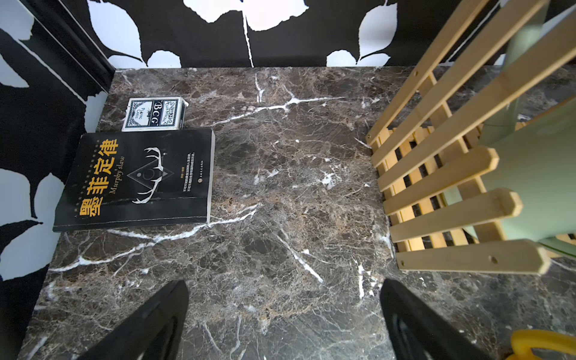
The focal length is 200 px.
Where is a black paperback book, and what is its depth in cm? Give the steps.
Position in the image: (141, 176)
Opposite edges: (66, 182), (212, 177)
Apparent size = sqrt((212 - 66)^2 + (182 - 177)^2) = 146 px
Physical size: about 21.4 cm
Distance from the camera = focal length * physical size / apparent size = 200 * 21.4 / 146 = 29.3 cm
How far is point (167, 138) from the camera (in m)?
0.331
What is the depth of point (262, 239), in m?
0.294
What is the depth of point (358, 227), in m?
0.306
